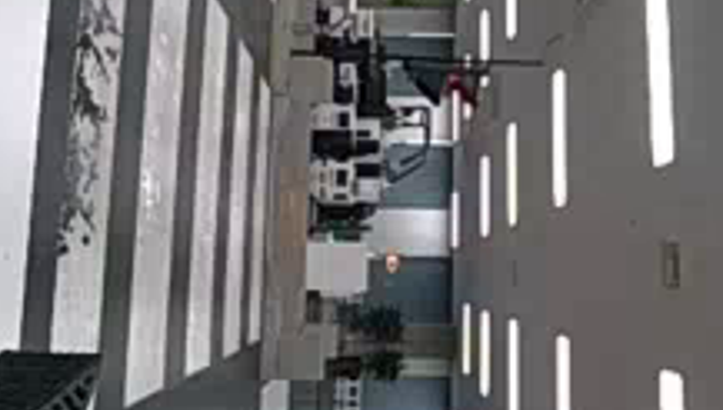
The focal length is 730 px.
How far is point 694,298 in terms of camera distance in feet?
12.398

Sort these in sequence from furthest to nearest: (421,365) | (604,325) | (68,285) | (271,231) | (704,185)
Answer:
(421,365), (271,231), (604,325), (704,185), (68,285)

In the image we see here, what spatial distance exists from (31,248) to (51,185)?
0.228 metres

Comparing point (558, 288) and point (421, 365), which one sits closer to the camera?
point (558, 288)

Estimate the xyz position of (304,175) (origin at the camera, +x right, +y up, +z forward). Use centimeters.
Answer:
(-62.0, 33.3, 788.8)

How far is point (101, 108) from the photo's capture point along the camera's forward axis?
2696mm

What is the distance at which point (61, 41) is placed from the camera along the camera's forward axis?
2332 mm

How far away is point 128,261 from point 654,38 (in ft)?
10.732

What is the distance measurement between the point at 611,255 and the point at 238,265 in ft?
8.815

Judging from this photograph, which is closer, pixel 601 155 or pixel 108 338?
pixel 108 338

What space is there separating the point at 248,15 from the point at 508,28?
474.8 cm

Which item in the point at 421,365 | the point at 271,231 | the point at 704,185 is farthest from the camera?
the point at 421,365

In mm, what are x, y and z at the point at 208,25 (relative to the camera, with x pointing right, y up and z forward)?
(-905, 1064, 4211)

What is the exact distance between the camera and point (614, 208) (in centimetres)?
512.5

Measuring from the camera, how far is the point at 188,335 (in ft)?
13.311

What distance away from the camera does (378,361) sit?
548.89 inches

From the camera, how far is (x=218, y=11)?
14.605 feet

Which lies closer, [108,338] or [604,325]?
[108,338]

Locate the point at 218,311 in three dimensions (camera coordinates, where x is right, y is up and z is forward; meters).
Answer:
(-0.930, -0.687, 4.734)

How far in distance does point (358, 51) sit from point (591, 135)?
4.007 meters

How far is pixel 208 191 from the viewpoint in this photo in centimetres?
435.2

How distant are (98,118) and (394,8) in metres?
10.741

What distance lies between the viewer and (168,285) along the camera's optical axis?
143.05 inches
